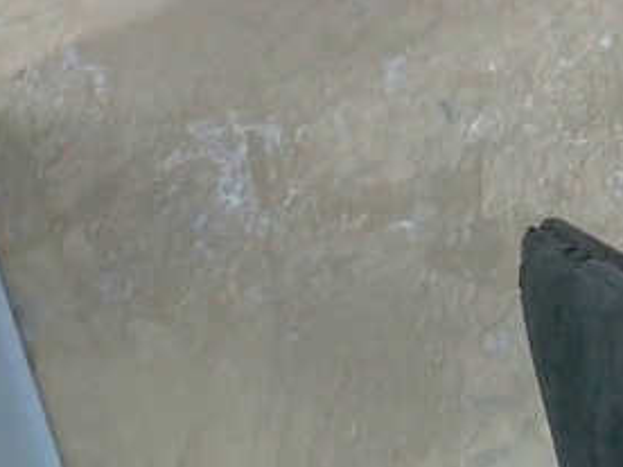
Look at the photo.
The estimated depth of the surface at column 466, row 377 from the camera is 25 centimetres.
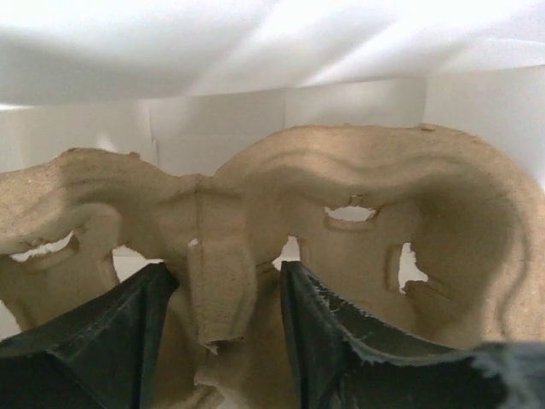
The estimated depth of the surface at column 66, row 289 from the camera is 13 centimetres.
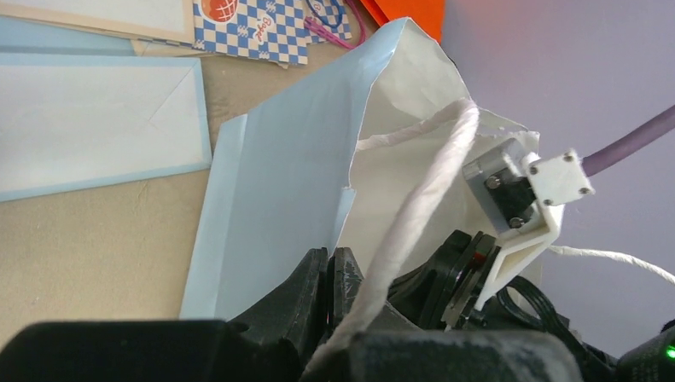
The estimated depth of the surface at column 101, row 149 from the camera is 32 centimetres.
